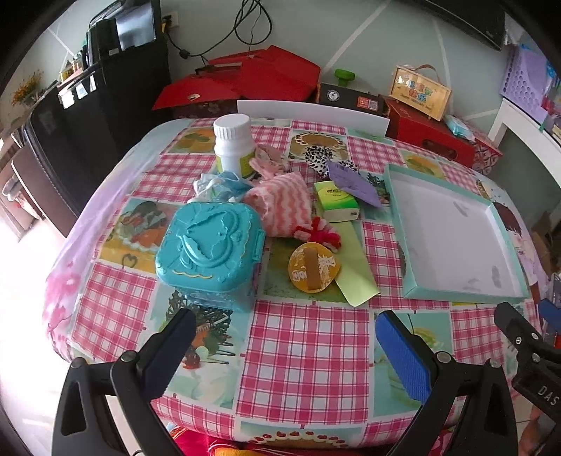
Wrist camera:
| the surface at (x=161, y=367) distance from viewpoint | 7 centimeters |
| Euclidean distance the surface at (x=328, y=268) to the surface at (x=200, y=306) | 14 centimeters |
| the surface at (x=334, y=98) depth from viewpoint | 42 centimeters |
